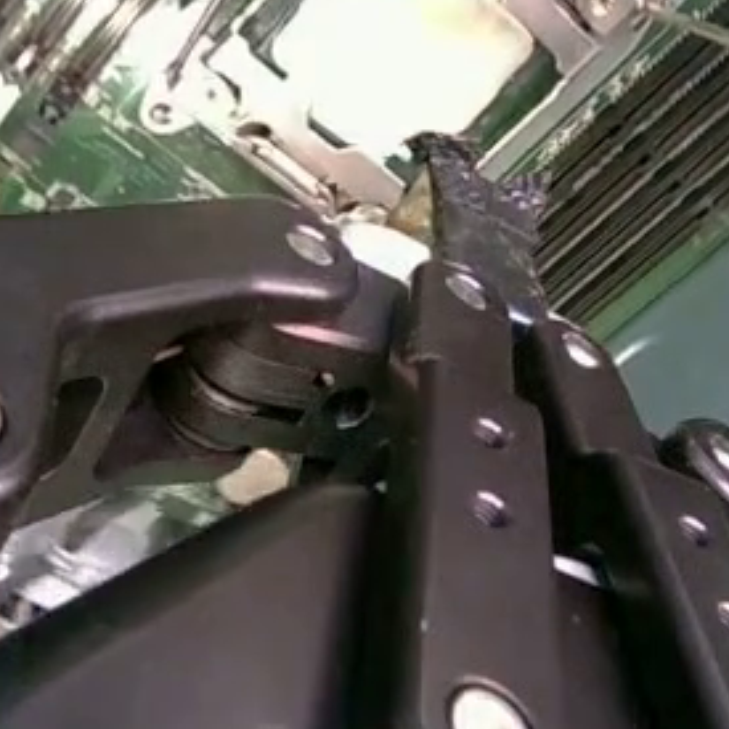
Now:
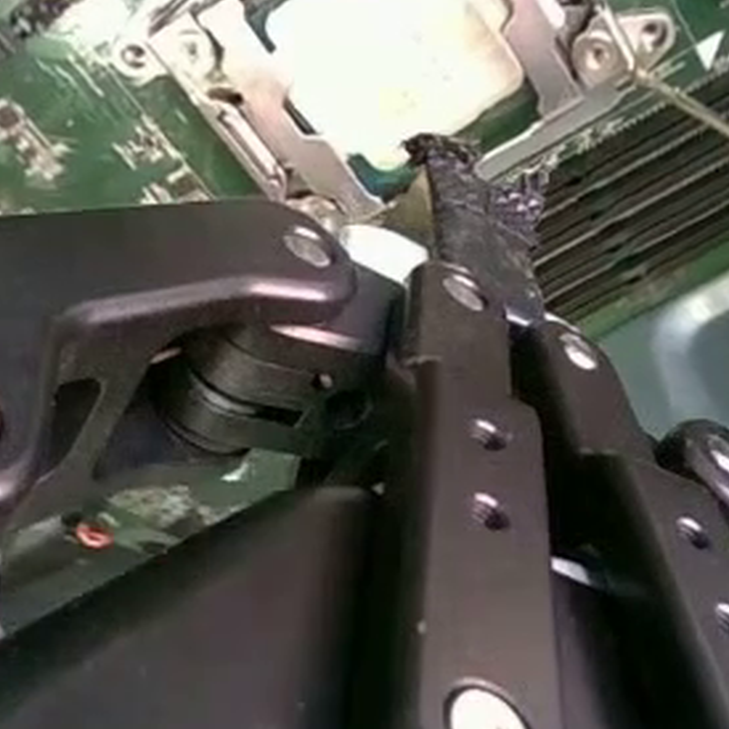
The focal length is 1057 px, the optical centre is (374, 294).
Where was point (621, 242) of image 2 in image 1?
[679, 179]
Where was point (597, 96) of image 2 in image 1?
[615, 42]
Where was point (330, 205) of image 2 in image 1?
[379, 210]
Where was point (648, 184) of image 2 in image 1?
[692, 115]
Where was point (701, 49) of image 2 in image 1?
out of view
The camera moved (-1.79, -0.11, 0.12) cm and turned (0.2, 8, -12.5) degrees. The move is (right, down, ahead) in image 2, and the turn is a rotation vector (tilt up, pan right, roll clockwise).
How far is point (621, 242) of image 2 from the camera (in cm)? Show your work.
Match in image 1: (679, 179)
Lens distortion: small
With the camera's turn undone = (679, 179) rotated by (-0.2, -8, 12.5) degrees = (542, 237)
Shift in x = 542 − 621 = -79 px
Pixels from centre = 542 − 374 = 168 px
Depth = (focal length × move right − pixels from centre × move ahead) / shift = (1057 × (-1.79) − 168 × 0.12) / (-79) = (-1892.03 − 20.16) / (-79) = -1912.19 / (-79) = 24.2 cm
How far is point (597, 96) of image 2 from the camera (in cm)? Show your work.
Match in image 1: (615, 42)
Lens distortion: small
With the camera's turn undone = (615, 42) rotated by (-0.2, -8, 12.5) degrees = (511, 93)
Shift in x = 511 − 597 = -86 px
Pixels from centre = 511 − 374 = 137 px
Depth = (focal length × move right − pixels from centre × move ahead) / shift = (1057 × (-1.79) − 137 × 0.12) / (-86) = (-1892.03 − 16.44) / (-86) = -1908.47 / (-86) = 22.2 cm
